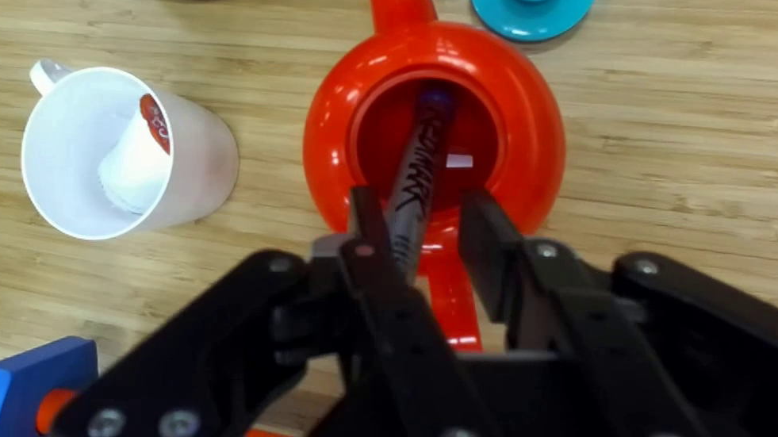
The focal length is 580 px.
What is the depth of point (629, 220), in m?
0.265
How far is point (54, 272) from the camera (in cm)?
33.9
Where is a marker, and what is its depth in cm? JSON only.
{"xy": [423, 160], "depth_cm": 20.8}
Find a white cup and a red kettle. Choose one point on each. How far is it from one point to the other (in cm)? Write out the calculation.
White cup: at (81, 118), depth ≈ 26.7 cm
Red kettle: at (419, 49), depth ≈ 21.4 cm
Gap across the image ≈ 14.8 cm
Depth gap = 26.7 − 21.4 = 5.3 cm
Distance = √(gap across the image² + depth gap²) = √(14.8² + 5.3²) = 15.7 cm
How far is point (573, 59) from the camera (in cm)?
27.6
